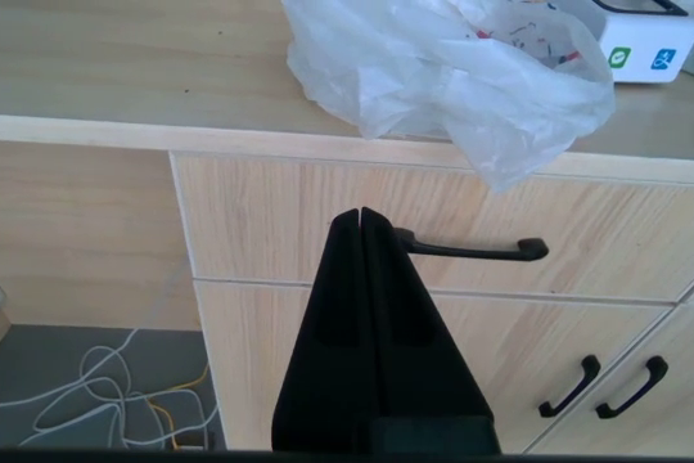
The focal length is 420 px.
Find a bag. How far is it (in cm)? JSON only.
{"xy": [480, 72], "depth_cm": 19.3}
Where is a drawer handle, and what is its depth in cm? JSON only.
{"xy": [591, 365], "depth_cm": 44.5}
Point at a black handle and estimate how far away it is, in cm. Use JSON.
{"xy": [657, 365], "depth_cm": 44.9}
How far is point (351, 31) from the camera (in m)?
0.192
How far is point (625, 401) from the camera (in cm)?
51.6
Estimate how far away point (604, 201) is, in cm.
29.9
